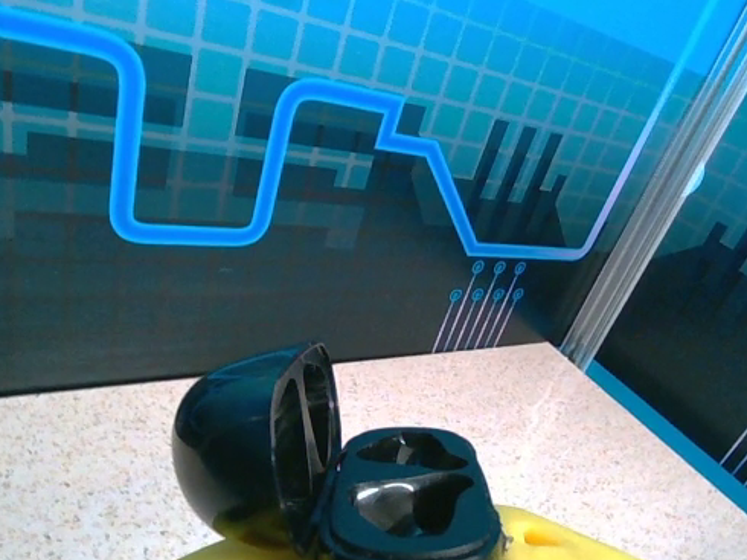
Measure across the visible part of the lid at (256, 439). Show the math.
Actual size ≈ 2.4 cm
Edge pixels: (248, 359), (267, 542)
Size in pixels = √((267 - 248)² + (542 - 359)²) = 184 px
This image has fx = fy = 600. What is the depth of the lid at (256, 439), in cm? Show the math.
Distance from the camera = focal length · actual size / size in pixels = 600 · 2.4 / 184 = 7.8 cm
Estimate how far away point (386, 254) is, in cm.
62.6
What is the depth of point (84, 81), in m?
0.396
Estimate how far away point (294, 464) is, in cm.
7.9
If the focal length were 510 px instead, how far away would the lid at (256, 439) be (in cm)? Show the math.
Distance from the camera = focal length · actual size / size in pixels = 510 · 2.4 / 184 = 6.7 cm
